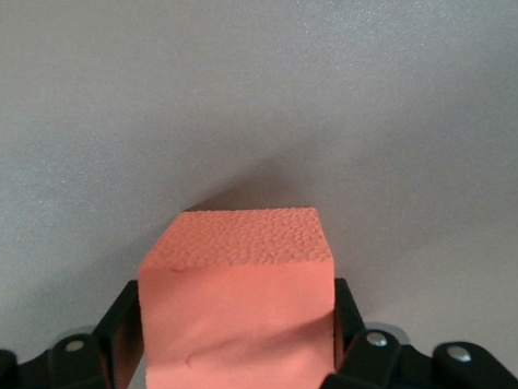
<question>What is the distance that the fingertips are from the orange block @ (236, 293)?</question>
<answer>4.0 cm</answer>
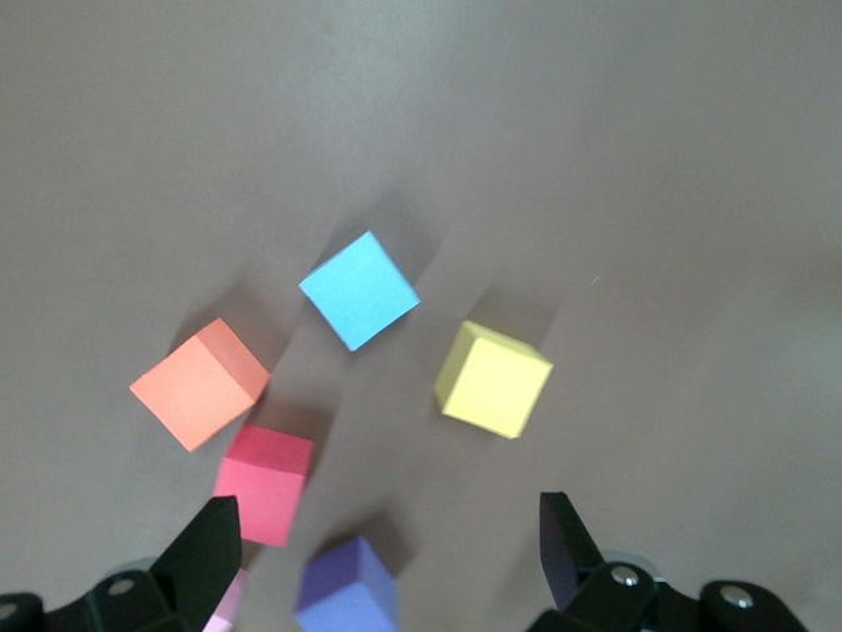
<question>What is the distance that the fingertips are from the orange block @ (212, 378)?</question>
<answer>22.8 cm</answer>
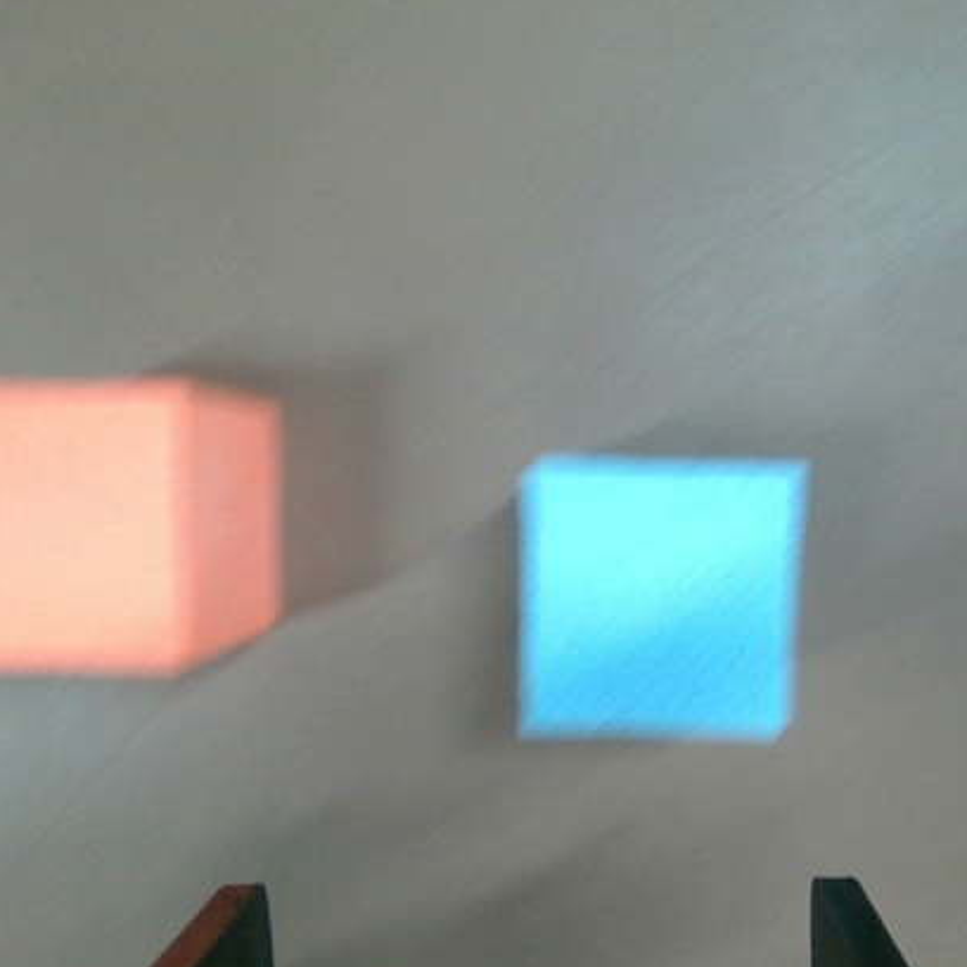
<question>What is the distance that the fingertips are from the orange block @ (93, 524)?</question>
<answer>12.7 cm</answer>
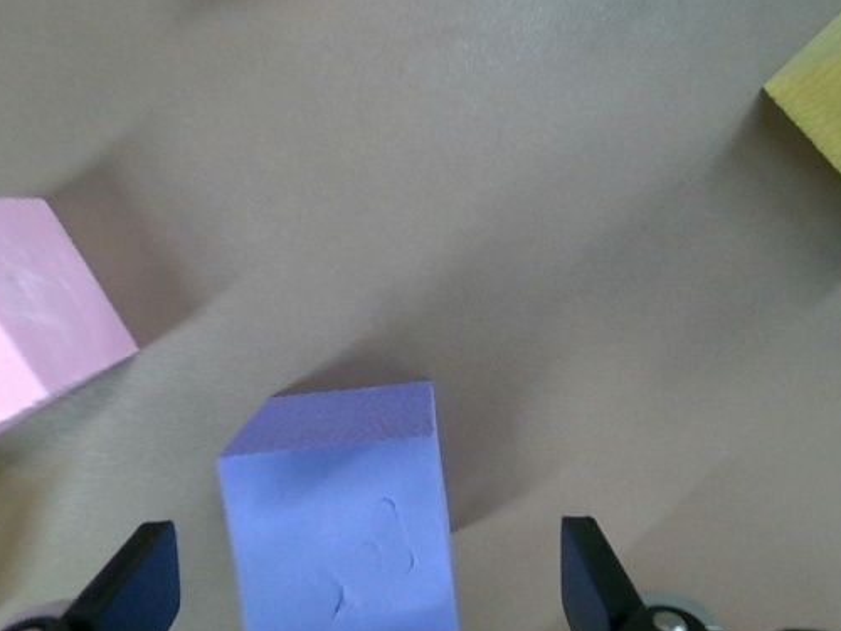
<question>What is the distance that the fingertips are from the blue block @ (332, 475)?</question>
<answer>1.6 cm</answer>
